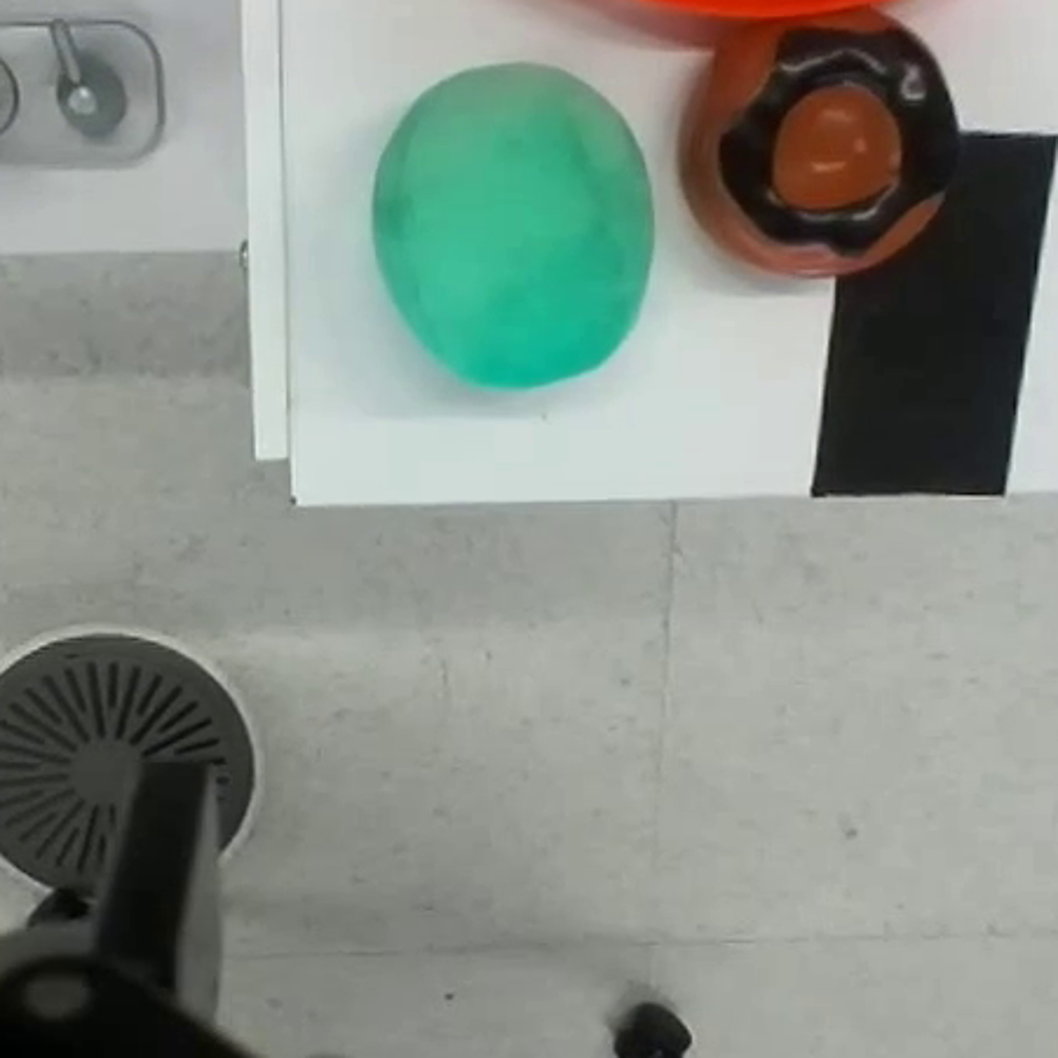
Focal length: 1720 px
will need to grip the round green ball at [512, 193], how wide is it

~5.9 cm

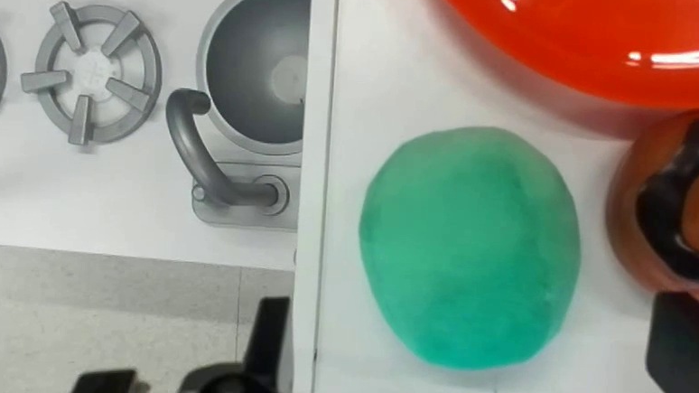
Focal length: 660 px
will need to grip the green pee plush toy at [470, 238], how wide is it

~5.9 cm

